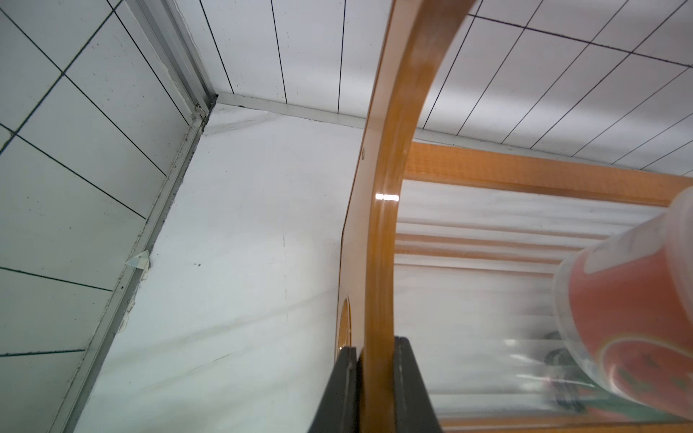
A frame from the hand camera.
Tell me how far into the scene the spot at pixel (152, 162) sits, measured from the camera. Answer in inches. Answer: 11.5 in
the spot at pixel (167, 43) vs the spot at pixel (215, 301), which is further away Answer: The spot at pixel (167, 43)
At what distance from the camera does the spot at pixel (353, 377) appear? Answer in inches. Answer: 2.9 in
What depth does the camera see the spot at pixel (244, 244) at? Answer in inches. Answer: 10.3 in
